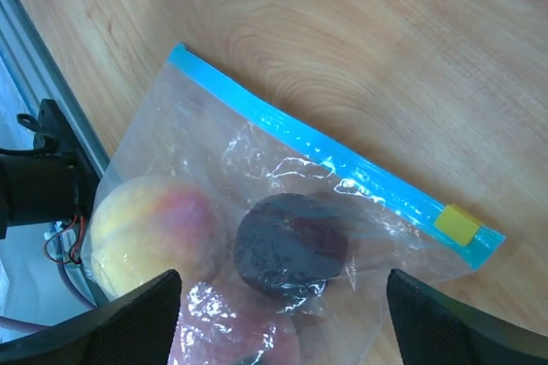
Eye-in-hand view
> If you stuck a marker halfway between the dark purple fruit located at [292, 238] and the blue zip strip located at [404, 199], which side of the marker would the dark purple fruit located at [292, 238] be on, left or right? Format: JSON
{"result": "left"}
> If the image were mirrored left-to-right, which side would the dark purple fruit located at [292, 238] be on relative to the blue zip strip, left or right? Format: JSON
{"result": "right"}
